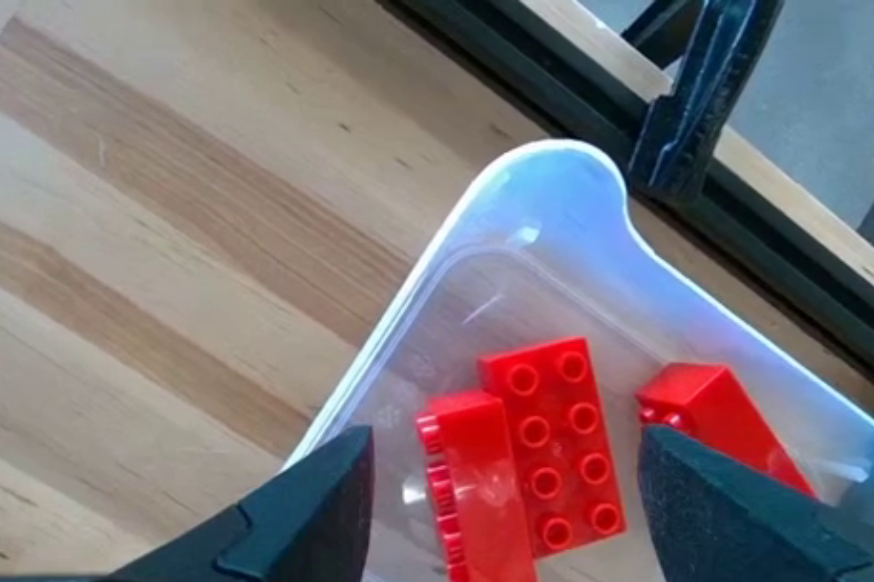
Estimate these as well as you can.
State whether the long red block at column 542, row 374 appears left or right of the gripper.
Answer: right
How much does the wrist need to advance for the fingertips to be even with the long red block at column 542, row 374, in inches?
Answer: approximately 3.0 in
